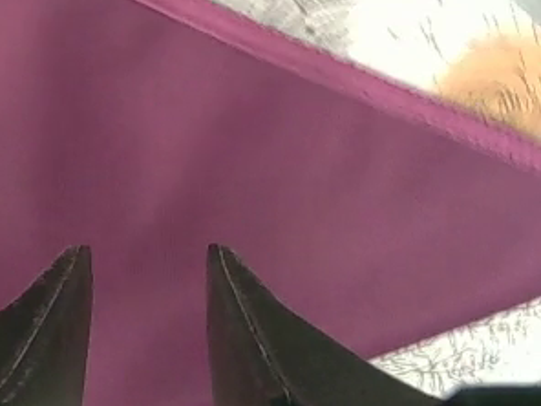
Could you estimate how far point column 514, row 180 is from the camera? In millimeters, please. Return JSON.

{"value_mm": 218}

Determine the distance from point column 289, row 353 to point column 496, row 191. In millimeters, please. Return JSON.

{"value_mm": 141}

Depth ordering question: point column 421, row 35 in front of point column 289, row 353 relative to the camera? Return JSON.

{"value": false}

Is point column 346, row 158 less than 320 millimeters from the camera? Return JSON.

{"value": true}

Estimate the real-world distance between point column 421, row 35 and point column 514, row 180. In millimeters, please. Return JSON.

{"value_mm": 52}

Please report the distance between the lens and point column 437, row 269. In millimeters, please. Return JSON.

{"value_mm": 220}

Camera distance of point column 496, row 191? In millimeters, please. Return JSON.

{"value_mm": 217}

